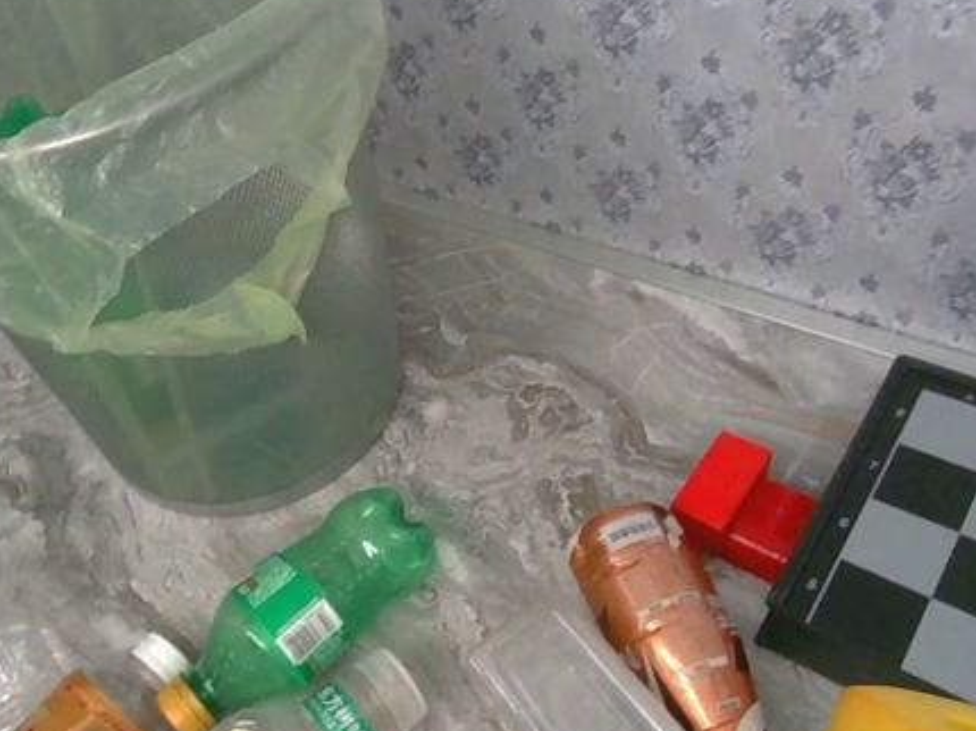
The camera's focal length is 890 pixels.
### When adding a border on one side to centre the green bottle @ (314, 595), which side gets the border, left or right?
left

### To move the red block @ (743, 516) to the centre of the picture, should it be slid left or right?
left

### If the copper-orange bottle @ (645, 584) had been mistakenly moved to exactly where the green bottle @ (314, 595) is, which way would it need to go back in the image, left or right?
right

